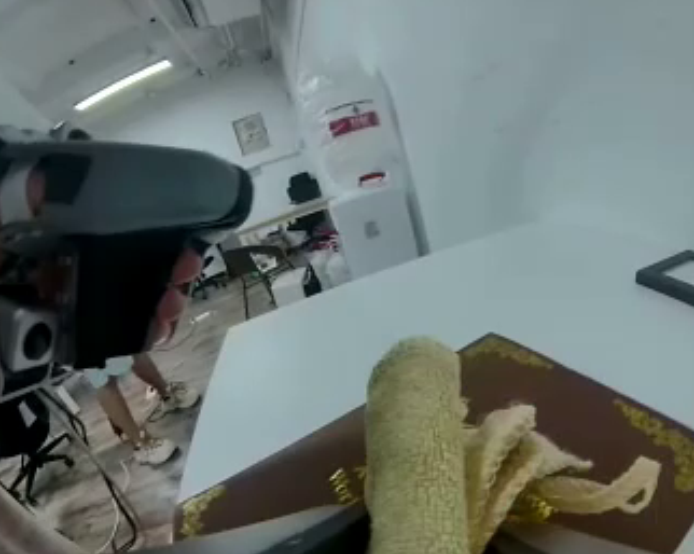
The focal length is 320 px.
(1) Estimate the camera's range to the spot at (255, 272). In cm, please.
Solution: 310.2 centimetres
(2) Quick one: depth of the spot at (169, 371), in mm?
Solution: 2636 millimetres
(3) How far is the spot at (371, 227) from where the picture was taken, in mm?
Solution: 1300 millimetres
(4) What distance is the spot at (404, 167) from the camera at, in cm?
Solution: 128.2 centimetres
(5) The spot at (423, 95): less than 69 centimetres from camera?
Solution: no
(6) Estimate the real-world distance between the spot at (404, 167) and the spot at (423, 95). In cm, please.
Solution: 36.2 centimetres
